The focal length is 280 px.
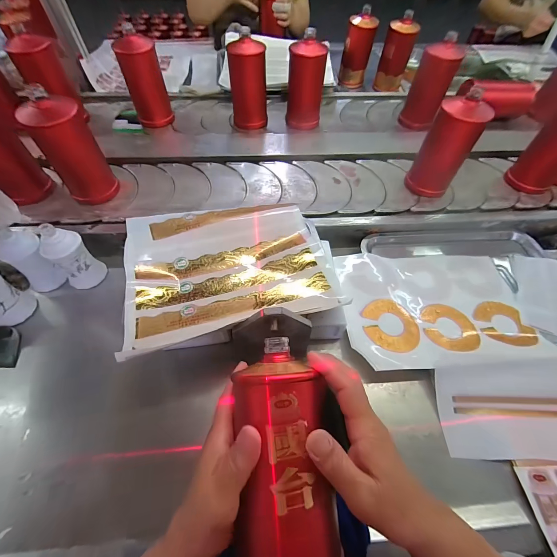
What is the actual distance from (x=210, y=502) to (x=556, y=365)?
489 mm

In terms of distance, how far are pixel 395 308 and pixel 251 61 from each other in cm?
61.5

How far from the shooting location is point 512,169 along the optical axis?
63.6 cm

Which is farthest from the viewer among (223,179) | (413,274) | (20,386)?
(223,179)

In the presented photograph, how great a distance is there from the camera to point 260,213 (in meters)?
0.493

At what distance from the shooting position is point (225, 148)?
2.238ft

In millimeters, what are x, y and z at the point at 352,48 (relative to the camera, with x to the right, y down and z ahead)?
(223, -699, 847)

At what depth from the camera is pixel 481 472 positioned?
33.8 cm

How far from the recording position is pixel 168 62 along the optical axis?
933mm

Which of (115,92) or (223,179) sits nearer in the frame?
(223,179)

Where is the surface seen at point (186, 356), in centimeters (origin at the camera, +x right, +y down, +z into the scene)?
(-13.7, 11.6, 41.8)

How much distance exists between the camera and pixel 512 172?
63.6cm

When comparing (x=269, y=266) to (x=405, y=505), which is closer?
(x=405, y=505)

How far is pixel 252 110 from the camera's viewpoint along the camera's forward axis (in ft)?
2.293

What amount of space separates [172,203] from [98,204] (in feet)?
0.466

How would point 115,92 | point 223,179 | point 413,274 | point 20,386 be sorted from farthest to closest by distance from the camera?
point 115,92 > point 223,179 > point 413,274 > point 20,386

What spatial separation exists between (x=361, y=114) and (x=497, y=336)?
2.180 ft

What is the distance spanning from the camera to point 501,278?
1.662 feet

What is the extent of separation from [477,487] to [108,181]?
2.487 feet

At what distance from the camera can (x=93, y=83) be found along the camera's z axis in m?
0.774

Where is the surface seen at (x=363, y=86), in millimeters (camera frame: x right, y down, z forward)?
(287, -648, 940)

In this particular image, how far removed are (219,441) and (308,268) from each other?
27.4 cm

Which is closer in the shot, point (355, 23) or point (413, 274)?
point (413, 274)
